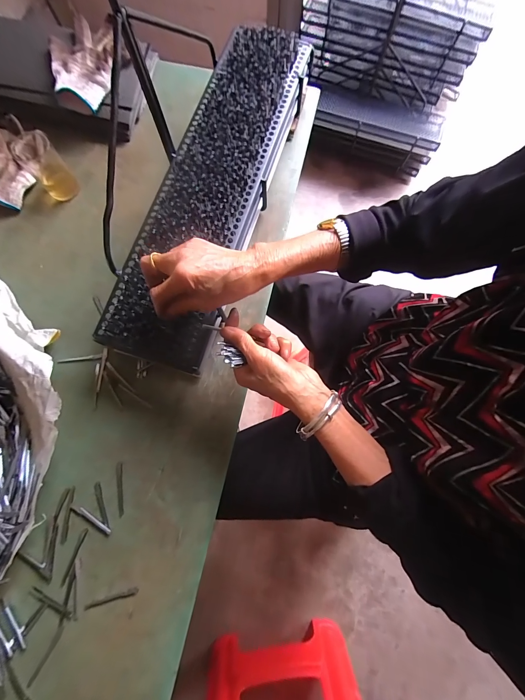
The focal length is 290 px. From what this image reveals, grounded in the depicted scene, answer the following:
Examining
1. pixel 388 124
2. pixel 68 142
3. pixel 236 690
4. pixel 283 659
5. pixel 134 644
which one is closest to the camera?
pixel 134 644

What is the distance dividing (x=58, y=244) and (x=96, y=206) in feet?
0.314

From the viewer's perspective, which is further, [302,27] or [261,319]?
[302,27]

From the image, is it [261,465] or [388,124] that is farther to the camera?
[388,124]

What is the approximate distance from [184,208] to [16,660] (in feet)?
2.012

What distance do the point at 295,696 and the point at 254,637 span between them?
320 mm

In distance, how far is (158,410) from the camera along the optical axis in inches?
16.45

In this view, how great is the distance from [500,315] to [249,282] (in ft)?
0.729

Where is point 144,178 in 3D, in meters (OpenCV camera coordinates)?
(-0.217, -0.315, 0.522)

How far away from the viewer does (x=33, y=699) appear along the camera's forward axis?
1.116 feet

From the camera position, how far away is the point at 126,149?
0.544 m

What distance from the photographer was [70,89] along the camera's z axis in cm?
48.0

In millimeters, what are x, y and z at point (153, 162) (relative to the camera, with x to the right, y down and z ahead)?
(-200, -345, 523)

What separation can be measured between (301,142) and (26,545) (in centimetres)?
78.0

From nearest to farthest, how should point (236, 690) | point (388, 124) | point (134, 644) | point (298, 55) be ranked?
1. point (134, 644)
2. point (298, 55)
3. point (236, 690)
4. point (388, 124)

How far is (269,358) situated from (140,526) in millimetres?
300

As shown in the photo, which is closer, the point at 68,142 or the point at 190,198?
the point at 190,198

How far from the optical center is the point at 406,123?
3.752 feet

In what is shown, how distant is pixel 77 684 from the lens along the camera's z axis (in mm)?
345

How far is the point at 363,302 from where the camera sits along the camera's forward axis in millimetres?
481

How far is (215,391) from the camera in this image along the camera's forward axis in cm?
43.1

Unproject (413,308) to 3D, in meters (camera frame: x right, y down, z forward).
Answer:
(0.218, -0.060, 0.410)

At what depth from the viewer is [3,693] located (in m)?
0.344
